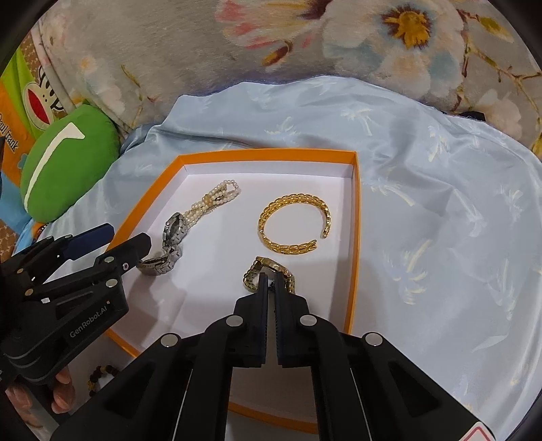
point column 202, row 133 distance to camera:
26.2 cm
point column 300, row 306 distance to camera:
8.6 cm
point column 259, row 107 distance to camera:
24.4 cm
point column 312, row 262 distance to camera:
14.6 cm
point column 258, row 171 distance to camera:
21.6 cm
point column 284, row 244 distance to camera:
16.0 cm
